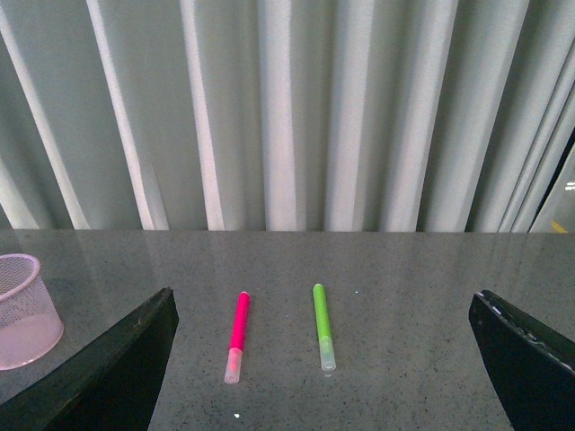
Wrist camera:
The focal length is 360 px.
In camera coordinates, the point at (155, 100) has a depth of 58 centimetres.
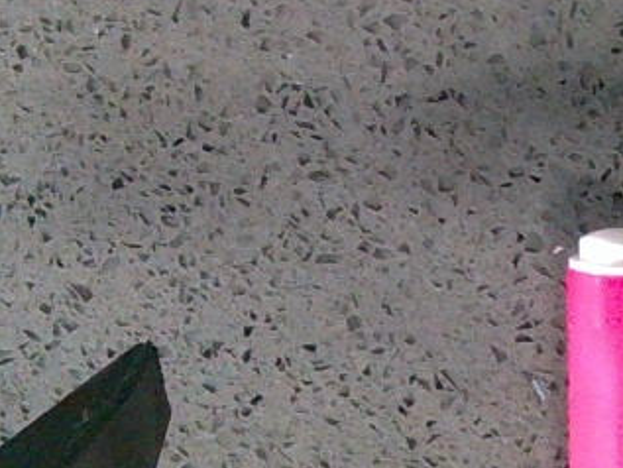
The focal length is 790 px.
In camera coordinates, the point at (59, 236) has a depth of 16 centimetres.
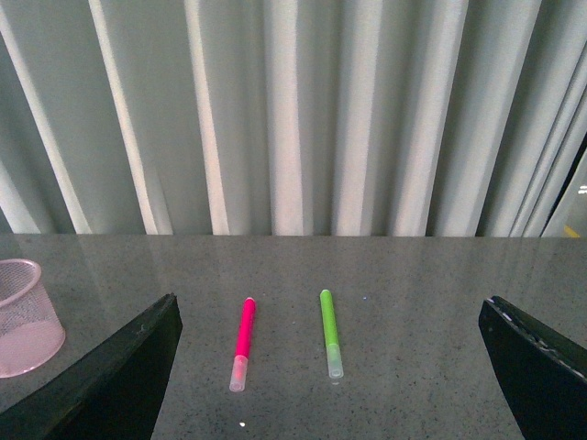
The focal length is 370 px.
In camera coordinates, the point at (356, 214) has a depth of 65 centimetres.
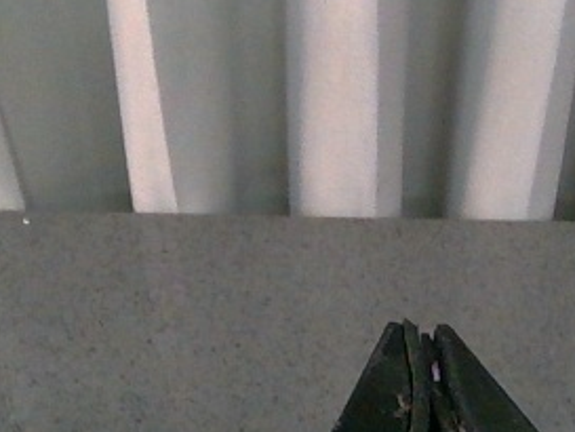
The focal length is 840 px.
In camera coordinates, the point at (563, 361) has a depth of 46 centimetres.
